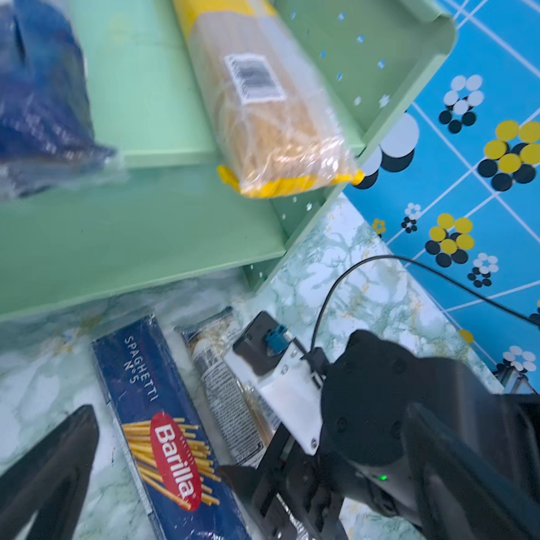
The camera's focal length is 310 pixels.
the on-screen vertical direction for getting the dark blue Barilla pack to the yellow-topped package is up
to line up with the gripper, the dark blue Barilla pack should go in the frame to the right.
Since the yellow-topped package won't move, the dark blue Barilla pack must go to the right in the image to meet it.
Pushing the yellow-topped package to the dark blue Barilla pack moves it, in depth from the camera, farther
